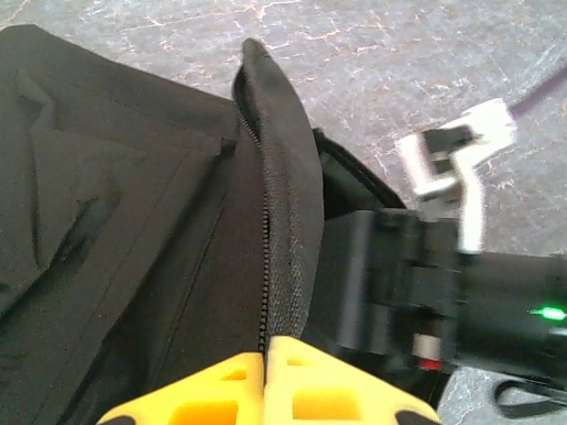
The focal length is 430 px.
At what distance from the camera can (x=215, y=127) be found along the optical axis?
35.0 cm

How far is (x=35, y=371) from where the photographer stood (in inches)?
9.95

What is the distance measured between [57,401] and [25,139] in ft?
0.570

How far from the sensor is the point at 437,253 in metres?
0.184

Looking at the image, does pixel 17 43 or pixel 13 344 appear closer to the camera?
pixel 13 344

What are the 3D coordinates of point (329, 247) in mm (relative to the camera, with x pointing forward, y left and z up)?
(195, -20, -15)

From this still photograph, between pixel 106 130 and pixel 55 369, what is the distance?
168 millimetres

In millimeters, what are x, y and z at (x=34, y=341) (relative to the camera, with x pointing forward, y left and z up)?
(257, 153, -80)

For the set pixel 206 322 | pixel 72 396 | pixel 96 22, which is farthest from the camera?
pixel 96 22

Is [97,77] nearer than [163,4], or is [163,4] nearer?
[97,77]

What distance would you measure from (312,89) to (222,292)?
0.310 m

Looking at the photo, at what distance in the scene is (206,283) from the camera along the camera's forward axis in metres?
0.299

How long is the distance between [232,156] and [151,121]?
70mm

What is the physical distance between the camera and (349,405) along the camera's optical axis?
0.069 m

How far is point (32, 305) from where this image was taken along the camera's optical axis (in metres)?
0.263

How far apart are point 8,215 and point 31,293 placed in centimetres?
5.3

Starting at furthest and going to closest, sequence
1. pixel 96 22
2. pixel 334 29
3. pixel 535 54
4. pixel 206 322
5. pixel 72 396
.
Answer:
pixel 535 54 → pixel 334 29 → pixel 96 22 → pixel 206 322 → pixel 72 396

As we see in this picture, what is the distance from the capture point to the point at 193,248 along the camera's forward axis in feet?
1.007

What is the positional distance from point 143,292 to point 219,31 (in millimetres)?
379

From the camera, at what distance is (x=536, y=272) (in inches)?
7.49

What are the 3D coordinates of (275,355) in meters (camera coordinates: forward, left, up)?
(0.079, 0.001, -0.026)

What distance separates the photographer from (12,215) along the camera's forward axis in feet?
0.883

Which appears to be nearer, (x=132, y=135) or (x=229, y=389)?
(x=229, y=389)
